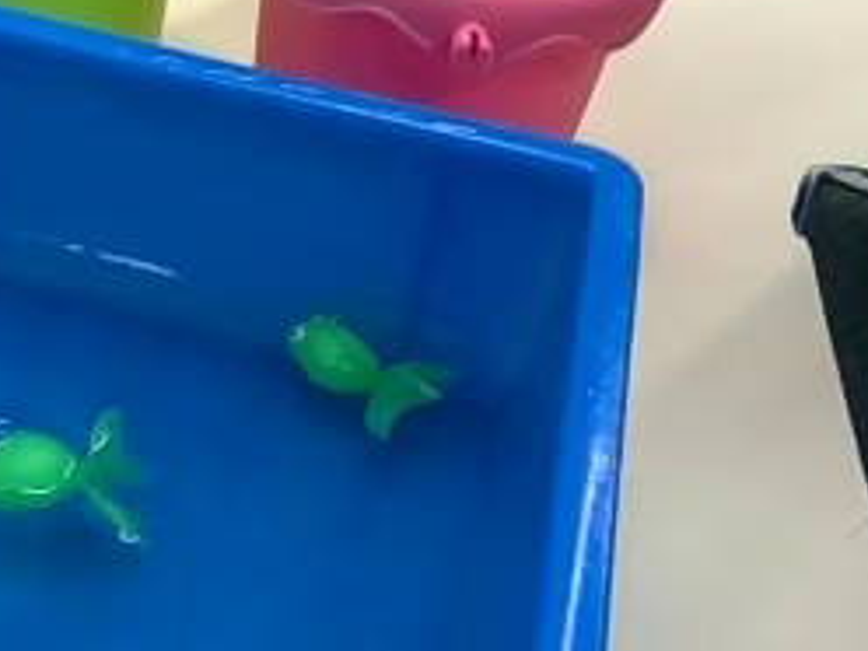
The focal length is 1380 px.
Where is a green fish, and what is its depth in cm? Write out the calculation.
Location: (334, 355)
Edges: (288, 347), (415, 405)
Size in the image = sqrt((415 - 288)^2 + (405 - 347)^2) = 140 px
True size ≈ 3.2 cm
Depth = focal length * true size / size in the image = 1380 * 3.2 / 140 = 31.5 cm
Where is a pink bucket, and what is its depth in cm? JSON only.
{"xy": [505, 50], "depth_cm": 32.4}
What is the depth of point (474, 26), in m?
0.320
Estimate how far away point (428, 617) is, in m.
0.278
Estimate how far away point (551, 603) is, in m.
0.207
